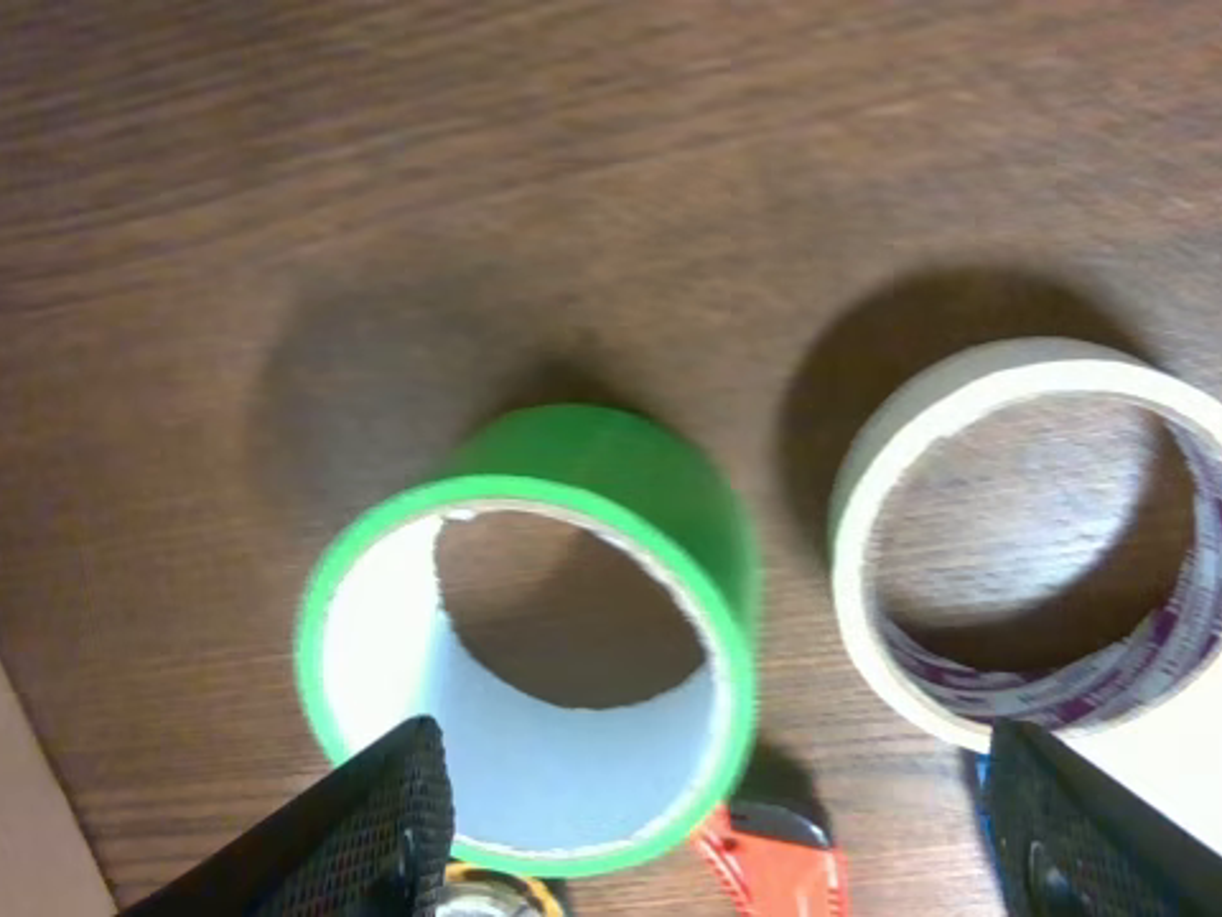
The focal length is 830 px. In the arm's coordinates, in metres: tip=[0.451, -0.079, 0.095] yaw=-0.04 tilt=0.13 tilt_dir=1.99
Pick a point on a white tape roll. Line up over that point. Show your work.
White tape roll: pixel (1113, 686)
Where the gripper would land: (752, 471)
Gap right in the image: about 0.084 m
Gap up in the image: about -0.045 m
Image right, in the arm's axes = (cos(yaw), sin(yaw)) = (cos(-0.04), sin(-0.04)) = (0.999, -0.040)
Image up, in the arm's axes = (-sin(yaw), cos(yaw)) = (0.040, 0.999)
Move = gap right * image right + gap up * image up = 0.084 * (0.999, -0.040) + (-0.045) * (0.040, 0.999) = (0.082, -0.048) m
New position = tip + move = (0.451, -0.079) + (0.082, -0.048) = (0.533, -0.127) m
Length of the move = sqrt(0.082^2 + (-0.048)^2) = 0.095 m
Lined up before the move (within 0.02 m)? 0.095 >= 0.02, so no
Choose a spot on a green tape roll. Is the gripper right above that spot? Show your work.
Green tape roll: pixel (586, 785)
Where the gripper would land: (752, 471)
Gap right in the image: about -0.035 m
Gap up in the image: about -0.067 m
Image right, in the arm's axes = (cos(yaw), sin(yaw)) = (cos(-0.04), sin(-0.04)) = (0.999, -0.040)
Image up, in the arm's axes = (-sin(yaw), cos(yaw)) = (0.040, 0.999)
Move = gap right * image right + gap up * image up = -0.035 * (0.999, -0.040) + (-0.067) * (0.040, 0.999) = (-0.038, -0.066) m
New position = tip + move = (0.451, -0.079) + (-0.038, -0.066) = (0.413, -0.145) m
Length of the move = sqrt((-0.038)^2 + (-0.066)^2) = 0.076 m
Lined up (within 0.02 m)? 0.076 >= 0.02, so no
